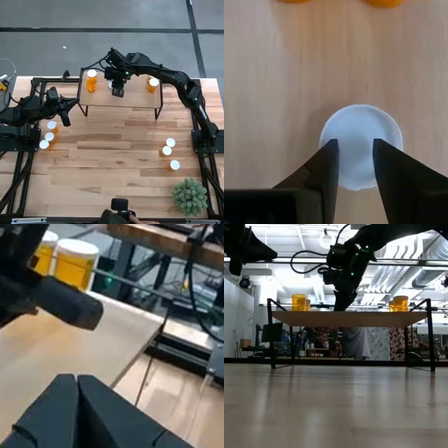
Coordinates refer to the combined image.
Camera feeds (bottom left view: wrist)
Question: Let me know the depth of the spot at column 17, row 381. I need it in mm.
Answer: 330 mm

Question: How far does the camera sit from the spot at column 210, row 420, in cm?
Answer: 62.9 cm

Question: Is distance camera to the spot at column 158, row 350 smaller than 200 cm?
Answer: yes

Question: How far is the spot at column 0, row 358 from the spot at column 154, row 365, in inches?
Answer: 16.2 in

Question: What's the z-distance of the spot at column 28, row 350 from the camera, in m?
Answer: 0.374 m

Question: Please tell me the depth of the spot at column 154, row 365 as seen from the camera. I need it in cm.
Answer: 72.8 cm

